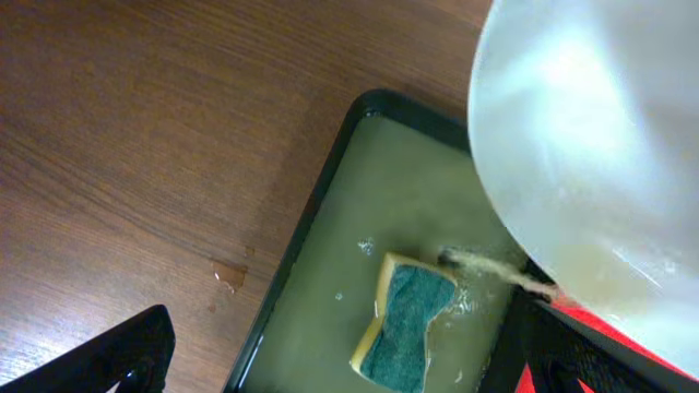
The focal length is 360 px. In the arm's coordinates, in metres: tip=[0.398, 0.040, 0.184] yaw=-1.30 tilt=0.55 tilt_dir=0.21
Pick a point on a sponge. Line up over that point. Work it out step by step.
Sponge: at (416, 284)
Where the gripper would land: (339, 261)
Error right in the picture: about 0.055 m
Error up in the picture: about -0.013 m
Picture right, in the arm's axes = (cos(yaw), sin(yaw)) = (cos(-1.30), sin(-1.30)) = (0.267, -0.964)
Picture up, in the arm's axes = (-sin(yaw), cos(yaw)) = (0.964, 0.267)
Move = error right * picture right + error up * picture up = 0.055 * (0.267, -0.964) + (-0.013) * (0.964, 0.267) = (0.002, -0.056) m
Goal = tip + move = (0.398, 0.040) + (0.002, -0.056) = (0.400, -0.016) m
Length of the move = sqrt(0.002^2 + (-0.056)^2) = 0.056 m
Lined up to begin with (within 0.02 m)? 0.056 >= 0.02, so no
